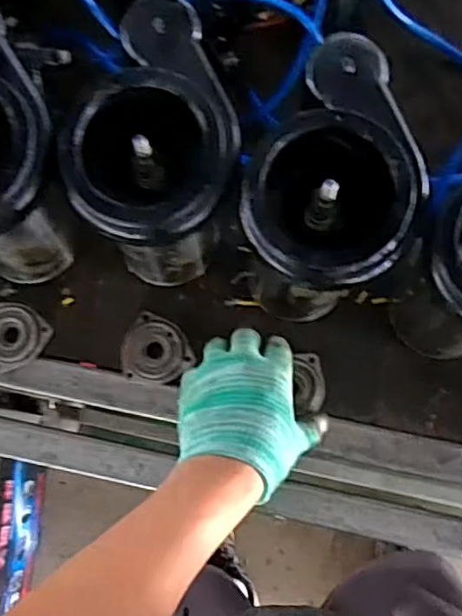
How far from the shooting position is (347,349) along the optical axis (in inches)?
23.42

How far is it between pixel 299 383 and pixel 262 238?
187 millimetres

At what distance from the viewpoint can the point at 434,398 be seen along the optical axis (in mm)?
579

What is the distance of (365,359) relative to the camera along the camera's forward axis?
593mm

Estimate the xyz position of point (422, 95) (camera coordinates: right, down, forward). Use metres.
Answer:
(0.178, -0.192, 0.640)

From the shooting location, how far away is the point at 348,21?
60.7 centimetres

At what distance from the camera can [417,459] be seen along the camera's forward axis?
57.5 centimetres

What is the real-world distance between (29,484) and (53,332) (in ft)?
2.406

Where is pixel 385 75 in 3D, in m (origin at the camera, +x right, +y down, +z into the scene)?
(0.103, -0.151, 0.460)

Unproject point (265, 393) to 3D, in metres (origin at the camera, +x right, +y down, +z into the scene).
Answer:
(0.026, 0.070, 0.490)

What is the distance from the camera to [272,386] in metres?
0.497

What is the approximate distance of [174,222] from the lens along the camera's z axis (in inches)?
17.42

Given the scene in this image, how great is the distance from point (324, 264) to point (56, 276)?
29.1 centimetres

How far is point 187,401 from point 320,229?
171mm

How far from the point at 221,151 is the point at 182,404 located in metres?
0.199

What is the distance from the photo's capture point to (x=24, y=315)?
58.9 centimetres

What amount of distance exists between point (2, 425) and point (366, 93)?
426mm

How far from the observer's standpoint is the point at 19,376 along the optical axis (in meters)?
0.594
